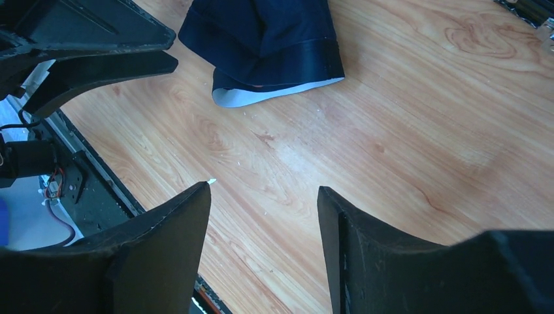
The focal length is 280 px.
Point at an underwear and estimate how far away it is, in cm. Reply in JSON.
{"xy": [266, 39], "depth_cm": 25.1}
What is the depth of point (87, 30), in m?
0.178
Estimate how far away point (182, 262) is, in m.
0.105
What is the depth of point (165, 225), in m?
0.091
